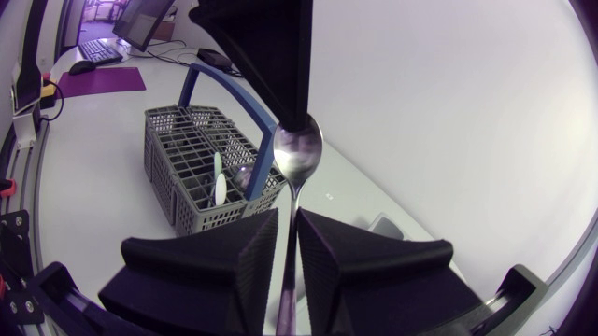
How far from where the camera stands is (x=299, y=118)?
0.108 meters

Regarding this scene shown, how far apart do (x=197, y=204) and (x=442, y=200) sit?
716mm

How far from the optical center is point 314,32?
0.762 meters

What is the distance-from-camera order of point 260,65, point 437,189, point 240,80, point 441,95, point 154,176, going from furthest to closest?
point 240,80, point 437,189, point 441,95, point 154,176, point 260,65

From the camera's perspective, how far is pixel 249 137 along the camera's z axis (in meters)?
0.594

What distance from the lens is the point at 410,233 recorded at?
1.795ft

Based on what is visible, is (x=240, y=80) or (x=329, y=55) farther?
(x=240, y=80)

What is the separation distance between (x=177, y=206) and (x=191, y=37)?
1.724 metres

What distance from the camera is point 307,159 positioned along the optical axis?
118mm

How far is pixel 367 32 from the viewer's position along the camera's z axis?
62.9cm

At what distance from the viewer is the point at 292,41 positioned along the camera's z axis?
0.081m

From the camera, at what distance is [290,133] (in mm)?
117

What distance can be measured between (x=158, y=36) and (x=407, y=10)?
2.055 m

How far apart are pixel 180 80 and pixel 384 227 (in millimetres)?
844

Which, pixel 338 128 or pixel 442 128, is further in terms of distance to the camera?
pixel 338 128

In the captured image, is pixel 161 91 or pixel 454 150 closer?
pixel 454 150

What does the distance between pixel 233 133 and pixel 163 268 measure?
32.1 centimetres

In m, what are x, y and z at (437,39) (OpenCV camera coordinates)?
(0.473, -0.379, 0.482)

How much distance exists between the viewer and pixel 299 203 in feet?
1.514

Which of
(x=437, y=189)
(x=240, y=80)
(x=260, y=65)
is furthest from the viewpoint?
(x=240, y=80)

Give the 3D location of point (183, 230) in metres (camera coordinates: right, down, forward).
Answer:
(-0.137, 0.094, 0.238)

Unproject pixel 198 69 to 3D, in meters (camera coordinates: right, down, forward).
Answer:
(-0.137, -0.131, 0.277)

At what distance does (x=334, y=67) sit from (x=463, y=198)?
2.185 ft
